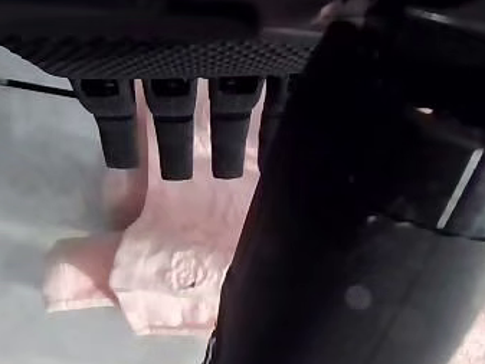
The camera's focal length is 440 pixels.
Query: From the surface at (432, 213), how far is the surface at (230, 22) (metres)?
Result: 0.037 m
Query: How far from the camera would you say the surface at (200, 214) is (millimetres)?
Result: 296 mm
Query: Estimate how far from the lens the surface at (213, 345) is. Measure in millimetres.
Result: 73 mm
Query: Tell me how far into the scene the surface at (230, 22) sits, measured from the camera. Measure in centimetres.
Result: 6.2 cm
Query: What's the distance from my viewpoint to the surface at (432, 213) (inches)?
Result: 1.8 in
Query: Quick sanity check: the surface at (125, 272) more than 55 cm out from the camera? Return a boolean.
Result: false
